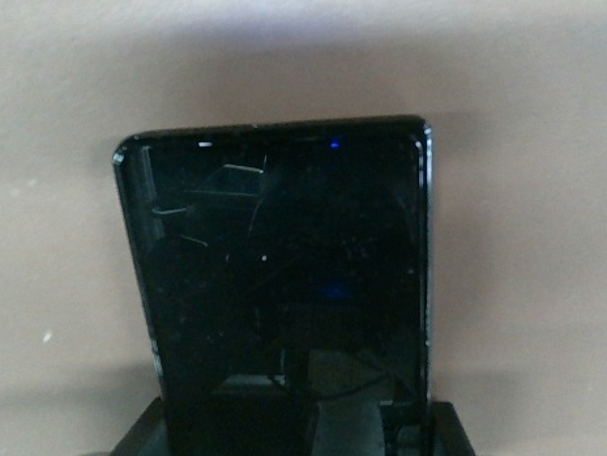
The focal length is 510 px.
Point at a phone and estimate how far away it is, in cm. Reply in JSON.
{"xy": [281, 237], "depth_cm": 11.0}
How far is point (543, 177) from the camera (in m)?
0.124
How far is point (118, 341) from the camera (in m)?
0.139
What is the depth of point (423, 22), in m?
0.110
